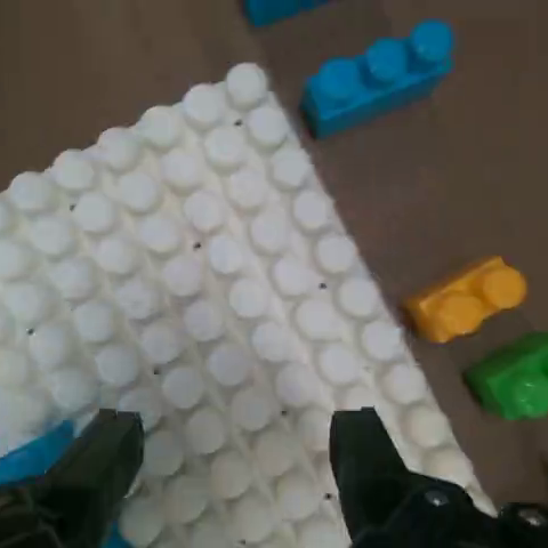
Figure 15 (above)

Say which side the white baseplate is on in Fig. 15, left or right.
Left.
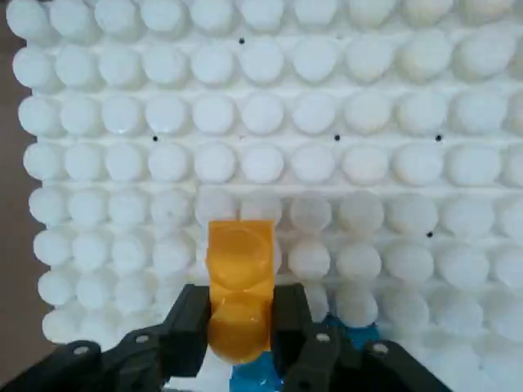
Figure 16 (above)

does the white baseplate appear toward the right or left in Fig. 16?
Right.
